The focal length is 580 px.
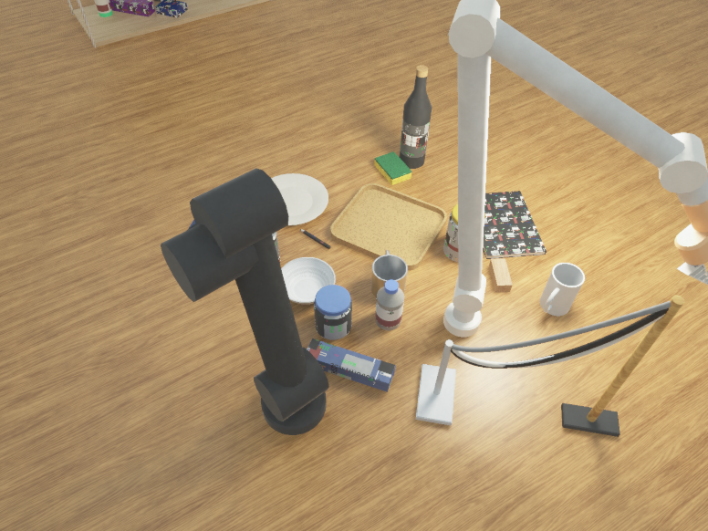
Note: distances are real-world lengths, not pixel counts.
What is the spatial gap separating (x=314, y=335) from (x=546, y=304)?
52.6 cm

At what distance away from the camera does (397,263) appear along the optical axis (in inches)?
54.43

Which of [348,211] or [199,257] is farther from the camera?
[348,211]

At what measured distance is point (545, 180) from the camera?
1665mm

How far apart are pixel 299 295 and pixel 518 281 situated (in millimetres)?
537

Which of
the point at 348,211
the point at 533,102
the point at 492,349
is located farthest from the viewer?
the point at 533,102

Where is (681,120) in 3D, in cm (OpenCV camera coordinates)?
(104.7, -46.3, 185.8)

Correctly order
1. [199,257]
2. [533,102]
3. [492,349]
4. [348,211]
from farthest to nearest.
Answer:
1. [533,102]
2. [348,211]
3. [492,349]
4. [199,257]

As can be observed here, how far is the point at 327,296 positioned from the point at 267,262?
373 mm

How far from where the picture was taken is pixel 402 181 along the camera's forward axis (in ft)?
5.414

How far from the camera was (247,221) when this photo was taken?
82.4 cm

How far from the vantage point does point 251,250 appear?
0.864 m

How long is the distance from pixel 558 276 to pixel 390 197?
503mm

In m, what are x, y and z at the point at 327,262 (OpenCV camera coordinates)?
(-0.066, -0.008, 1.455)

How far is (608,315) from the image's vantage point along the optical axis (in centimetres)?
136.2

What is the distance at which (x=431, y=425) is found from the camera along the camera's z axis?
1179 mm

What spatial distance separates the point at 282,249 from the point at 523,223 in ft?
2.092

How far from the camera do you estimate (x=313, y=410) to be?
1.159 meters

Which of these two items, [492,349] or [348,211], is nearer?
[492,349]

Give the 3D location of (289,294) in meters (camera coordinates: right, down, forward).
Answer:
(-0.153, 0.068, 1.375)

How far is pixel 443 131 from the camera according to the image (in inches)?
71.05

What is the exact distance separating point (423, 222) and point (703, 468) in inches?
32.46
